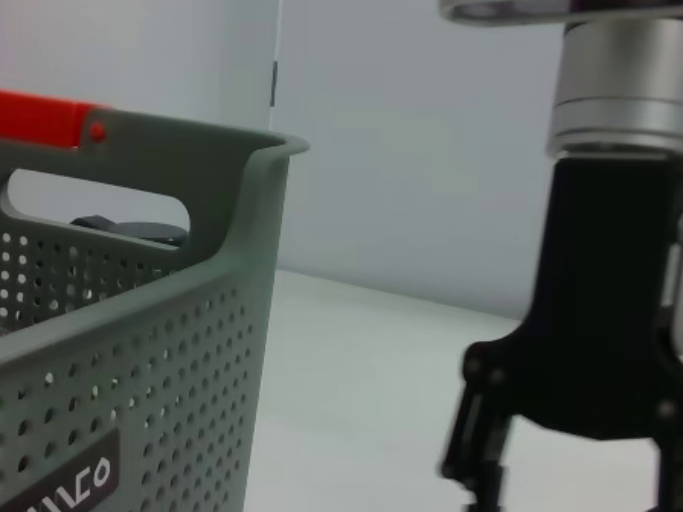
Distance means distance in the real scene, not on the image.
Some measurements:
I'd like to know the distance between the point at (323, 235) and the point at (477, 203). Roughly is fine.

Around 15 cm

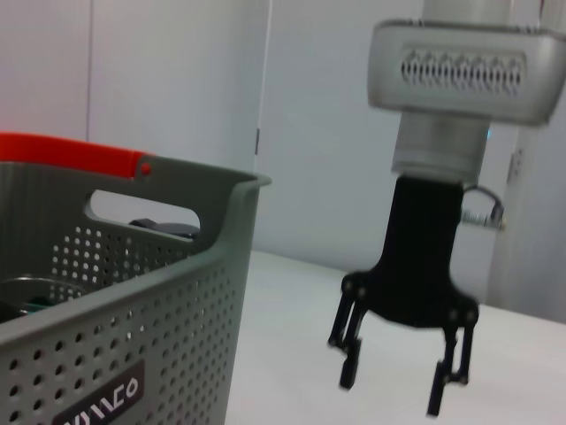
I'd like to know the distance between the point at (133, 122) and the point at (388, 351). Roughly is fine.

Around 38 cm

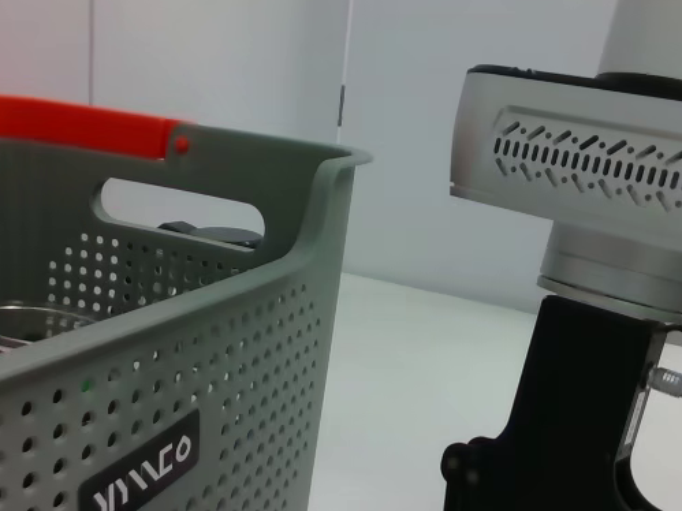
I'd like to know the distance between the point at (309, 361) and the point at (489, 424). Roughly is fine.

Around 24 cm

